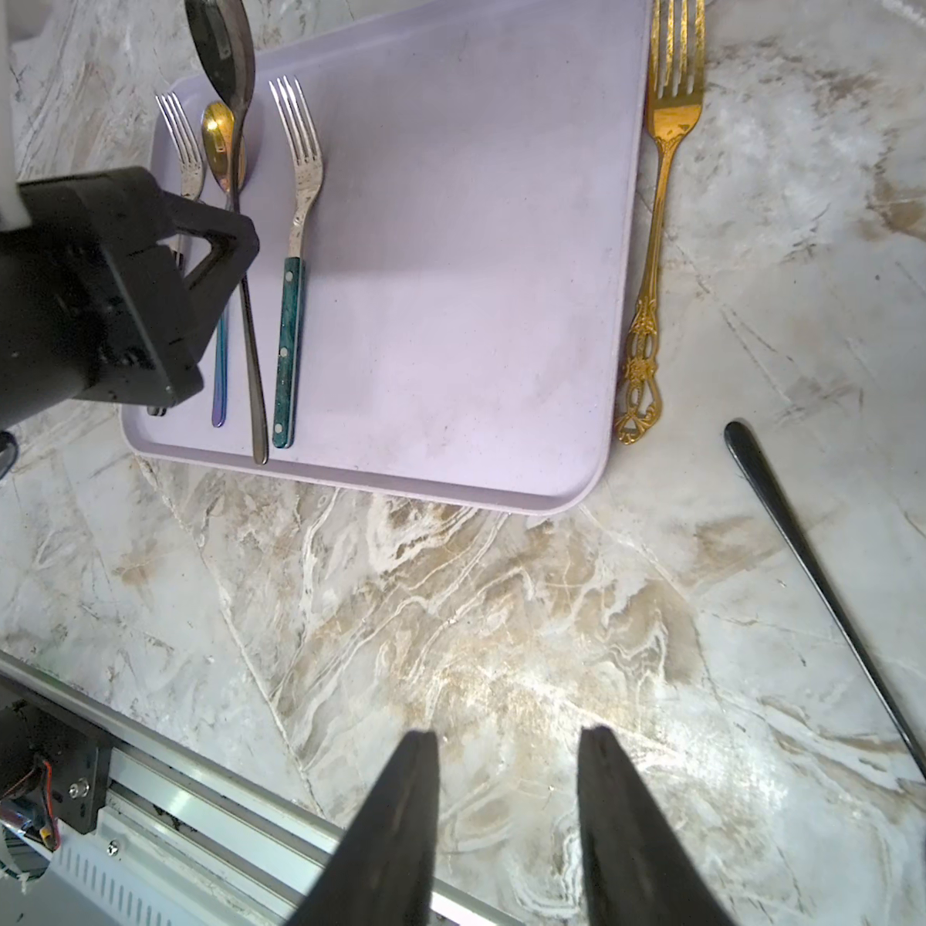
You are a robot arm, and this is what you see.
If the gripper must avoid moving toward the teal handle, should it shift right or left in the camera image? Right.
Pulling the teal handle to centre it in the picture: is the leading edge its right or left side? Right.
